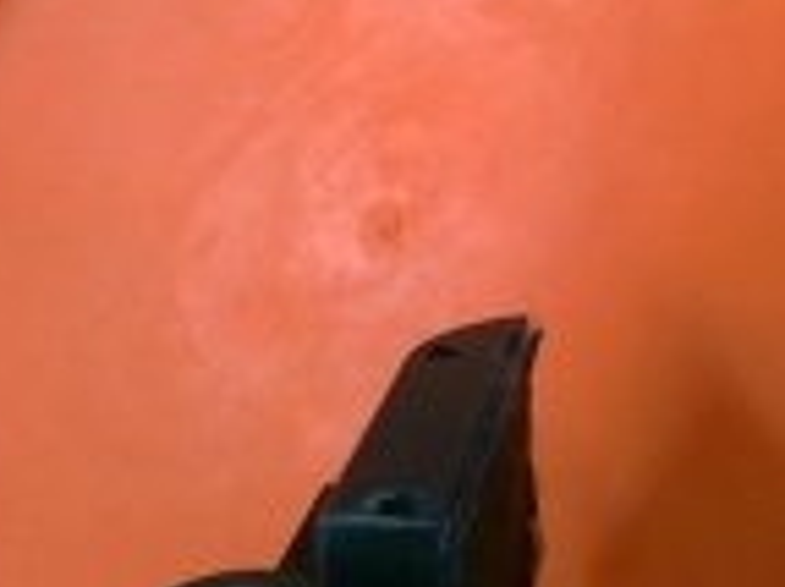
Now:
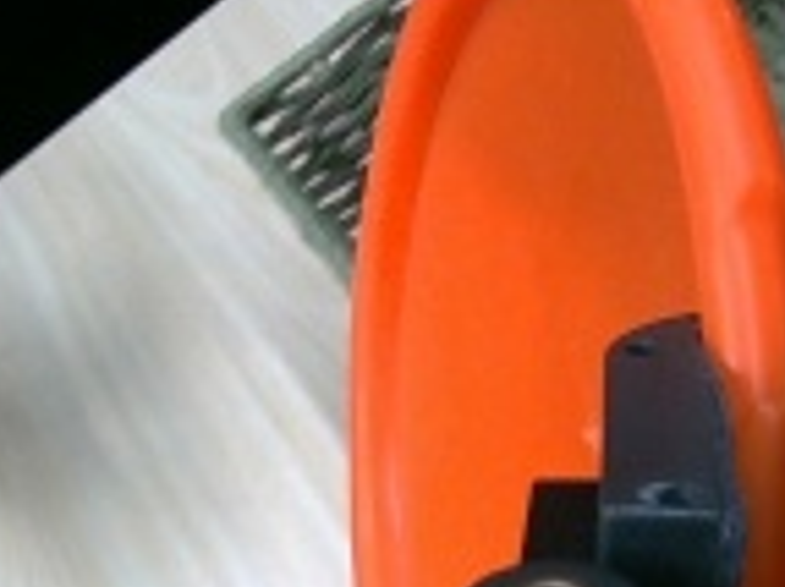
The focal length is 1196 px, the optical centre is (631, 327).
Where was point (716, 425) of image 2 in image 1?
on the gripper
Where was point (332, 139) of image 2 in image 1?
out of view
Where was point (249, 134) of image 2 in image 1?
out of view
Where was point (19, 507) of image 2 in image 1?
out of view
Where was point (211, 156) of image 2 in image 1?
out of view
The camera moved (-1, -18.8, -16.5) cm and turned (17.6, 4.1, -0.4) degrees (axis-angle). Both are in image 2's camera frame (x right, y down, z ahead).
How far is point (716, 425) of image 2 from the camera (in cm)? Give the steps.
In image 1: it moves with the camera, so can't triangulate
Estimated depth: about 8.6 cm
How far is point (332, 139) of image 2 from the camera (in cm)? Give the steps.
In image 1: out of view, so can't triangulate
Estimated depth: about 38.2 cm
